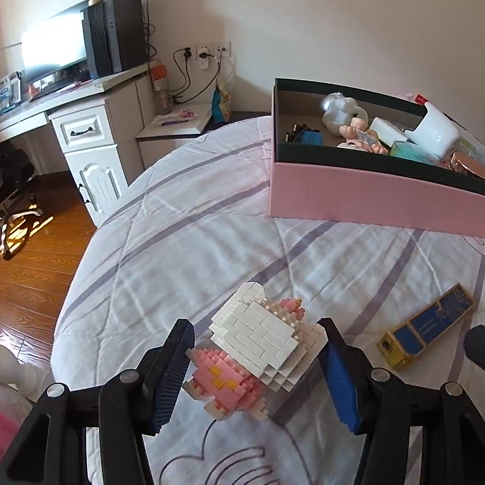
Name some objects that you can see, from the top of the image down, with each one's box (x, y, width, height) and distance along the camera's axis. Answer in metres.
1. plastic bottle: [151, 65, 22, 50], 1.064 m
2. white plastic toy: [321, 93, 47, 43], 0.260 m
3. white plastic toy: [210, 282, 117, 109], 0.089 m
4. blue gold small box: [378, 284, 97, 85], 0.110 m

